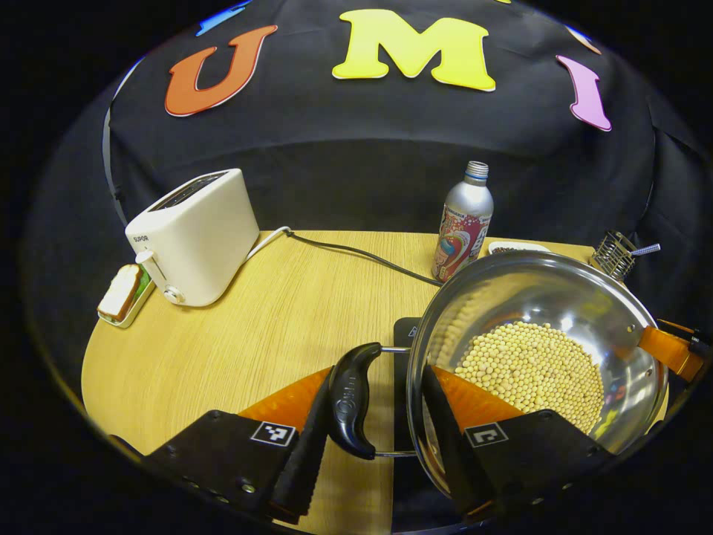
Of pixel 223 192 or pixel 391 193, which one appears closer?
pixel 223 192

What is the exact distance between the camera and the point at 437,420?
3.23 inches

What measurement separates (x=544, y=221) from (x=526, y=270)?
46.5cm

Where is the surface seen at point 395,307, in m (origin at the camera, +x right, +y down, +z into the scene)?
(0.049, 0.058, 0.293)

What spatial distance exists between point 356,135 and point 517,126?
354 millimetres

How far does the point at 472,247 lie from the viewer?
10.69 inches

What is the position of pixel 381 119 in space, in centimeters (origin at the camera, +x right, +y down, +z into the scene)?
(3.7, -33.6, 38.6)

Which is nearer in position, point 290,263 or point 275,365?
point 275,365

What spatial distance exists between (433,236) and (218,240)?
36.6 centimetres

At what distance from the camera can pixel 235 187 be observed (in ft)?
1.10

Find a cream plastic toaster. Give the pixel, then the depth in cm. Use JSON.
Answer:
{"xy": [193, 234], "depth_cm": 24.9}

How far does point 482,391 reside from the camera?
0.09 m

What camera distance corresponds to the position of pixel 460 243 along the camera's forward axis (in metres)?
0.27

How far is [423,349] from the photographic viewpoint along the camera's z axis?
12.7cm

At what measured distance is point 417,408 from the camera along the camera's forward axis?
0.10 meters

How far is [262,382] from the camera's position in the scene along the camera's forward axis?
0.695ft

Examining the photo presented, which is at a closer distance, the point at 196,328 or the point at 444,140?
the point at 196,328

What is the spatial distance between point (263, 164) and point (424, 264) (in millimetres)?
424
